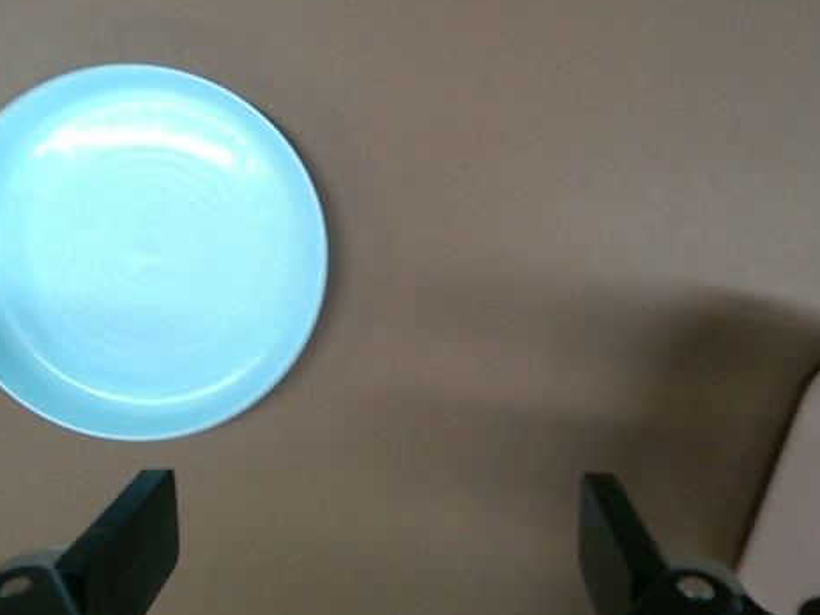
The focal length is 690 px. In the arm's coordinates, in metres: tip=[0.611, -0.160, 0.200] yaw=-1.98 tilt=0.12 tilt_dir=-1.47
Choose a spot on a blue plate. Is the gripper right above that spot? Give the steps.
Blue plate: at (131, 255)
Spot straight below the gripper: (362, 357)
Gap right in the picture: about -0.116 m
Gap up in the picture: about 0.057 m
Picture right, in the arm's axes = (cos(yaw), sin(yaw)) = (cos(-1.98), sin(-1.98)) = (-0.398, -0.917)
Picture up, in the arm's axes = (-sin(yaw), cos(yaw)) = (0.917, -0.398)
Move = gap right * picture right + gap up * picture up = -0.116 * (-0.398, -0.917) + 0.057 * (0.917, -0.398) = (0.098, 0.084) m
Target = tip + move = (0.611, -0.160) + (0.098, 0.084) = (0.709, -0.076) m
Length of the move = sqrt(0.098^2 + 0.084^2) = 0.129 m
Lined up (within 0.02 m)? 0.129 >= 0.02, so no
